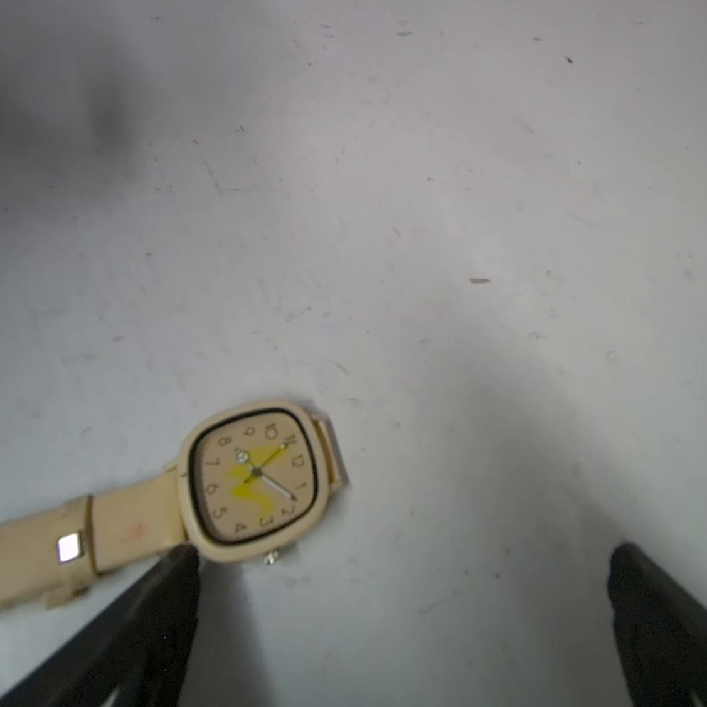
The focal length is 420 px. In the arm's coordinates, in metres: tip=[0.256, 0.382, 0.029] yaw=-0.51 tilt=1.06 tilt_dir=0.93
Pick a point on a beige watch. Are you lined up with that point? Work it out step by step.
Beige watch: pixel (240, 494)
Going straight down, the gripper lands at: (394, 573)
Gap right in the image ≈ -0.040 m
Gap up in the image ≈ 0.013 m
Image right, in the arm's axes = (cos(yaw), sin(yaw)) = (cos(-0.51), sin(-0.51)) = (0.873, -0.488)
Image up, in the arm's axes = (-sin(yaw), cos(yaw)) = (0.488, 0.873)
Move = gap right · image right + gap up · image up = -0.040 · (0.873, -0.488) + 0.013 · (0.488, 0.873) = (-0.029, 0.031) m
Target = tip + move = (0.256, 0.382) + (-0.029, 0.031) = (0.227, 0.413) m
Distance to move = √((-0.029)² + 0.031²) = 0.042 m
Lined up (within 0.02 m)? 0.042 ≥ 0.02, so no
